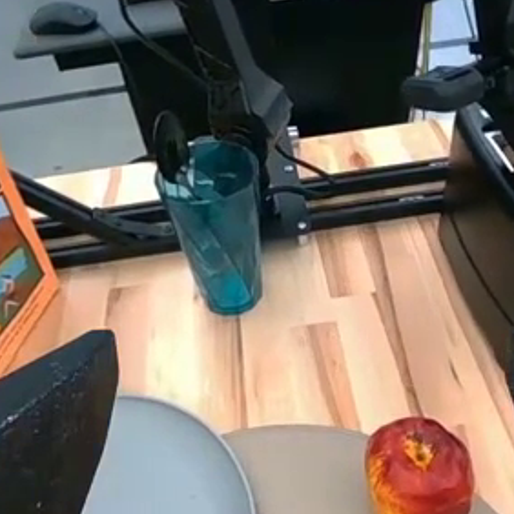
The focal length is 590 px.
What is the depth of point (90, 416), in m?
0.091
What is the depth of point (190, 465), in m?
0.476
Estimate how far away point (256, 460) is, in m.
0.482
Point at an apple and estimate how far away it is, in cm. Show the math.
Location: (420, 474)
Edge pixels: (369, 491), (470, 470)
Span in pixels = √((470 − 369)² + (491 − 470)²) = 103 px
Actual span ≈ 6.7 cm
Depth = focal length × actual span ÷ span in pixels = 590 × 6.7 ÷ 103 = 38.4 cm
